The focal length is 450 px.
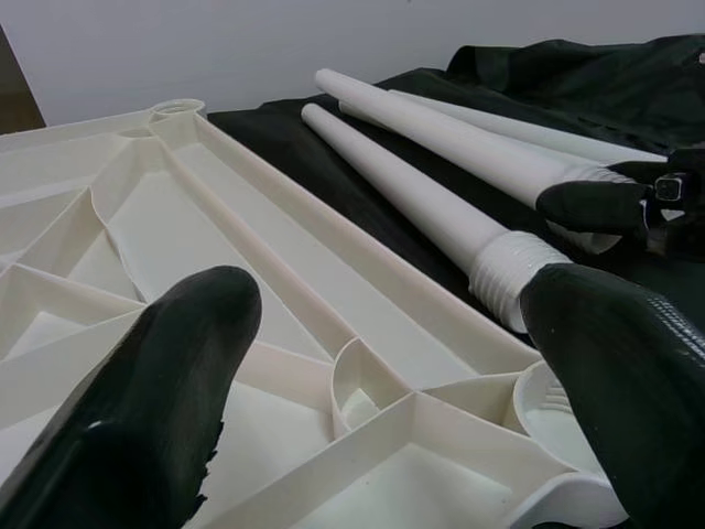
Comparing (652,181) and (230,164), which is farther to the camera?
(230,164)

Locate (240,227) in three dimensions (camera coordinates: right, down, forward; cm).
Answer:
(-7.8, -2.4, 29.6)

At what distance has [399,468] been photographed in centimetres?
16.1

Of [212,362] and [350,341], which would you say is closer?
[212,362]

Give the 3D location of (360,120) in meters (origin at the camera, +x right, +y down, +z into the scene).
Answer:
(0.002, -0.158, 0.495)

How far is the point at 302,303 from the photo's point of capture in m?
0.24

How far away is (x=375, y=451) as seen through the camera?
0.16 metres

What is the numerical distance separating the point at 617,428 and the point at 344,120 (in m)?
0.48

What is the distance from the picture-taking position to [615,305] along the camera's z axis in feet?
0.24

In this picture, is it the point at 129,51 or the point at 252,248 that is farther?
the point at 129,51

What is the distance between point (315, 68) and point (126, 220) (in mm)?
366

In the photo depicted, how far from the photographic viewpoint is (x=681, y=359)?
61 millimetres

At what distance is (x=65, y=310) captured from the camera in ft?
0.77

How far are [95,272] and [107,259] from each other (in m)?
0.01

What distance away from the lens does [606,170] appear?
0.829 ft

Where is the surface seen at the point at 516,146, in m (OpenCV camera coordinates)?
(0.108, -0.082, 0.309)

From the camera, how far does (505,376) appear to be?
17.4 centimetres

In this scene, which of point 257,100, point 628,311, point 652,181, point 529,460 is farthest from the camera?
point 257,100

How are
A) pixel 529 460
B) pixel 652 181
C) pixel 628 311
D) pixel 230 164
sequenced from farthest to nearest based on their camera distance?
pixel 230 164, pixel 652 181, pixel 529 460, pixel 628 311

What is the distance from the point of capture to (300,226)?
0.31 meters

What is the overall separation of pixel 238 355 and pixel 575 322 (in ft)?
0.21

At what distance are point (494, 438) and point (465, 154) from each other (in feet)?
0.77

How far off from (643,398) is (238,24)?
0.56 metres
